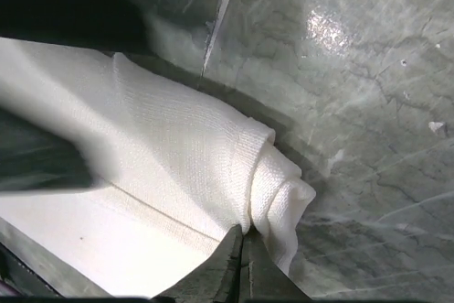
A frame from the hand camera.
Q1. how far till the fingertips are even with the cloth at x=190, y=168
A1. 0.9 cm in the pointing direction.

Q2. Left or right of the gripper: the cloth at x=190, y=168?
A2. The cloth at x=190, y=168? left.

